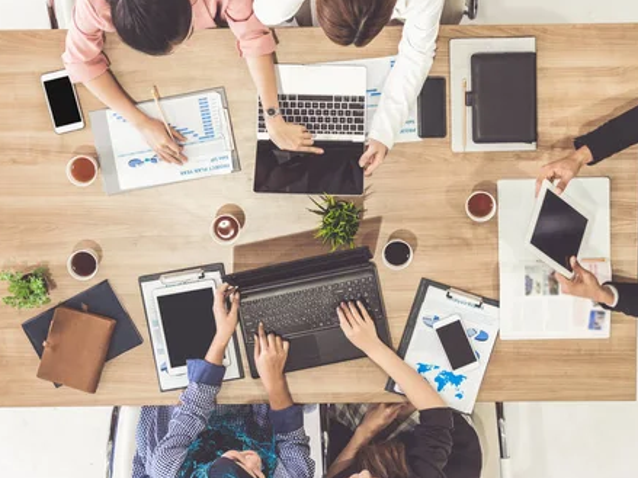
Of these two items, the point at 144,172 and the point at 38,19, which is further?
the point at 38,19

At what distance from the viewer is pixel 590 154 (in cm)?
154

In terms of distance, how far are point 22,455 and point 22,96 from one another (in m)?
1.59

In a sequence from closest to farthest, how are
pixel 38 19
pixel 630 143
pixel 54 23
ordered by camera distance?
pixel 630 143 → pixel 54 23 → pixel 38 19

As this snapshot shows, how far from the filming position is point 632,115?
1.53 meters

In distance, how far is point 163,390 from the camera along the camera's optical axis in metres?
1.72

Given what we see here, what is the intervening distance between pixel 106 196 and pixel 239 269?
42 cm

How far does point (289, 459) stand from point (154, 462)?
385mm

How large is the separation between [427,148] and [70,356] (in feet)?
3.73

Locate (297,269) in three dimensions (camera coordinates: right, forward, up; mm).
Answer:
(-58, 1640, -83)

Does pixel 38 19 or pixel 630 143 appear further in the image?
pixel 38 19

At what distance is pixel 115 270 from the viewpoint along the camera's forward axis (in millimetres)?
1710

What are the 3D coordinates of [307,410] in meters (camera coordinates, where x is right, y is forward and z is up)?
(-0.04, 1.92, -0.54)

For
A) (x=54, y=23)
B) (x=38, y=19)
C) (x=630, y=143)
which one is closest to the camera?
(x=630, y=143)

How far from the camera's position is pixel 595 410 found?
2.40 metres

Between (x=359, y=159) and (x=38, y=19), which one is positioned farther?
(x=38, y=19)

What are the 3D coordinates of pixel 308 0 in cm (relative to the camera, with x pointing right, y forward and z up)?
(-3, 183, 73)

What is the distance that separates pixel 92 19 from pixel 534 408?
210cm

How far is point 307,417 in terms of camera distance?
1928 millimetres

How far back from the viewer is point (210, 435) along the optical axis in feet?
5.78

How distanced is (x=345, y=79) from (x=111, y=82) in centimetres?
63

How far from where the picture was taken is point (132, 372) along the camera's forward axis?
1.71 m

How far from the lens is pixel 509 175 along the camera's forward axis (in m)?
1.62
